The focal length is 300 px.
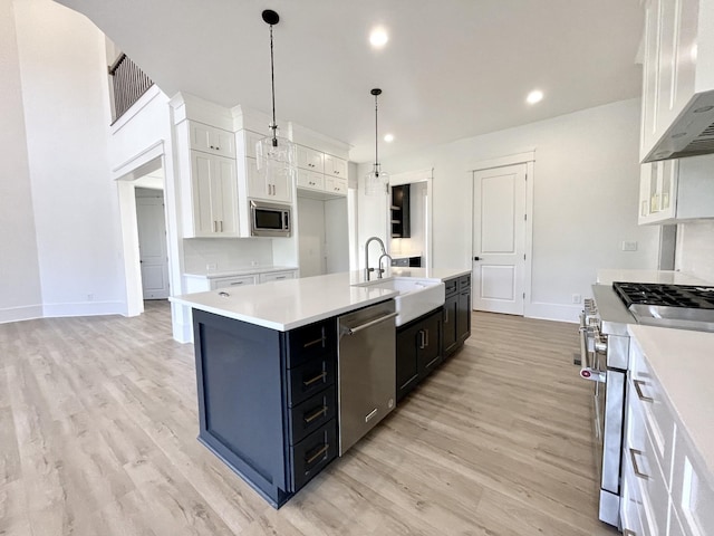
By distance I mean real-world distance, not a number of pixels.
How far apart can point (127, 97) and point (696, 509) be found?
21.8ft

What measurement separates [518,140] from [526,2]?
2551 millimetres

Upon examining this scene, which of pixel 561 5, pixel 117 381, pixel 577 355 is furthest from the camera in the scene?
pixel 117 381

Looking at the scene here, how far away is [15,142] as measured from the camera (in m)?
4.84

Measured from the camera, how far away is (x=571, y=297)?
4.16 meters

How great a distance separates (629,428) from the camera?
1.08 m

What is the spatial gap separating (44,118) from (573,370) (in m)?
8.21

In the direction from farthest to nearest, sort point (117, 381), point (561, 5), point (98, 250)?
point (98, 250), point (117, 381), point (561, 5)

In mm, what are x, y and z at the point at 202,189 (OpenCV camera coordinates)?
(-1827, -930, 3574)

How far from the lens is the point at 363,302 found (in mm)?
1612

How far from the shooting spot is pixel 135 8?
2.24 metres

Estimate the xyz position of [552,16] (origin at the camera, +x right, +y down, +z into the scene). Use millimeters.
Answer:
(1485, -1909, 2293)

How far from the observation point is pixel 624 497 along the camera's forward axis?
1162mm

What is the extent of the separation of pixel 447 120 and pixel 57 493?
4952 millimetres

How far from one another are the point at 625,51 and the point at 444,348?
3144 millimetres

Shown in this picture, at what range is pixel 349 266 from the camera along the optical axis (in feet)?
19.0

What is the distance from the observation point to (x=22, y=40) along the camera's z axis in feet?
15.9

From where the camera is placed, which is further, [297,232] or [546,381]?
[297,232]

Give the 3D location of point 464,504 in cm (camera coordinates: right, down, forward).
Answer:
(49, 107, 137)

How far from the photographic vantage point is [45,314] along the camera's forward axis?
520cm

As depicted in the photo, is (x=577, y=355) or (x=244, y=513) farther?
(x=577, y=355)

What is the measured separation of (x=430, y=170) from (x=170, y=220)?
4075 mm
